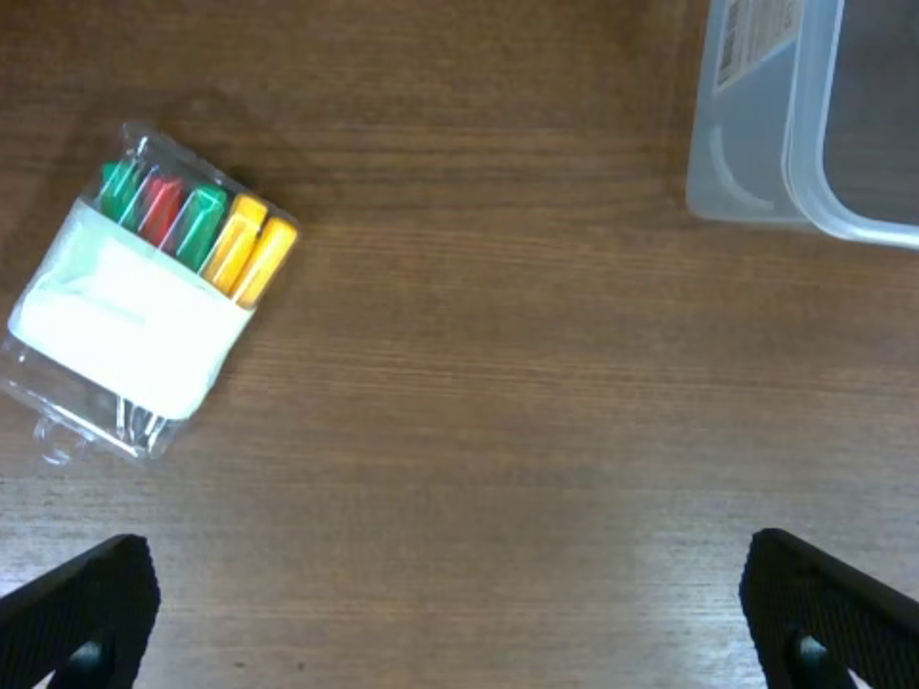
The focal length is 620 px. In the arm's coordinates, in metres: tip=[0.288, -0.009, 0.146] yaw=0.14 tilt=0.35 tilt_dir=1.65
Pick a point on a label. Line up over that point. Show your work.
Label: pixel (747, 44)
Spot straight below the gripper: (443, 387)
Gap right in the image ~ 0.102 m
Gap up in the image ~ 0.124 m
Image right, in the arm's axes = (cos(yaw), sin(yaw)) = (cos(0.14), sin(0.14)) = (0.990, 0.140)
Image up, in the arm's axes = (-sin(yaw), cos(yaw)) = (-0.140, 0.990)
Move = gap right * image right + gap up * image up = 0.102 * (0.990, 0.140) + 0.124 * (-0.140, 0.990) = (0.084, 0.137) m
Goal = tip + move = (0.288, -0.009) + (0.084, 0.137) = (0.372, 0.128) m
Length of the move = sqrt(0.084**2 + 0.137**2) = 0.161 m
Lined up to begin with (within 0.02 m)? 0.161 >= 0.02, so no
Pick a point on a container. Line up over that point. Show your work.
Container: pixel (138, 299)
Spot straight below the gripper: (443, 387)
Gap right in the image ~ -0.107 m
Gap up in the image ~ 0.035 m
Image right, in the arm's axes = (cos(yaw), sin(yaw)) = (cos(0.14), sin(0.14)) = (0.990, 0.140)
Image up, in the arm's axes = (-sin(yaw), cos(yaw)) = (-0.140, 0.990)
Move = gap right * image right + gap up * image up = -0.107 * (0.990, 0.140) + 0.035 * (-0.140, 0.990) = (-0.111, 0.020) m
Goal = tip + move = (0.288, -0.009) + (-0.111, 0.020) = (0.177, 0.011) m
Length of the move = sqrt((-0.111)**2 + 0.020**2) = 0.113 m
Lined up to begin with (within 0.02 m)? 0.113 >= 0.02, so no
